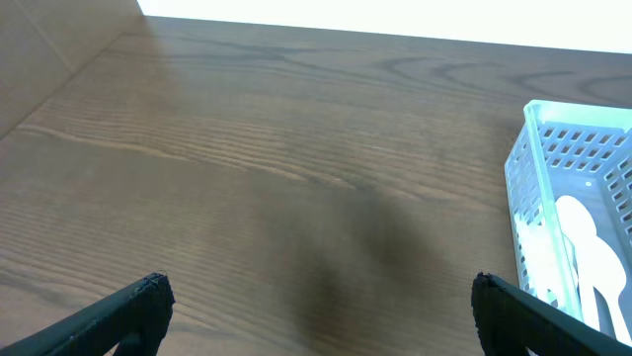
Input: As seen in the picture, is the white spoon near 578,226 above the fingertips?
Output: Yes
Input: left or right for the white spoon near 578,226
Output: Right
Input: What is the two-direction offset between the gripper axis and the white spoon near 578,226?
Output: Right by 27.1 cm, down by 11.9 cm
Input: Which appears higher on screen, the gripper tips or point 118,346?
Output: The gripper tips
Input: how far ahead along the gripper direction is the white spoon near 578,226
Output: 20.5 cm
